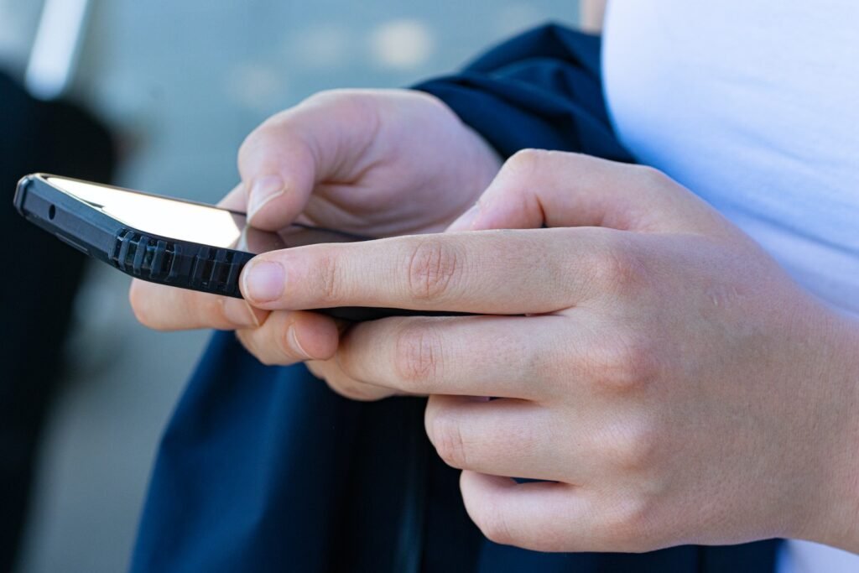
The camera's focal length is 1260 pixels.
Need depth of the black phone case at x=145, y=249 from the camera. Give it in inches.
That's 11.3 inches.

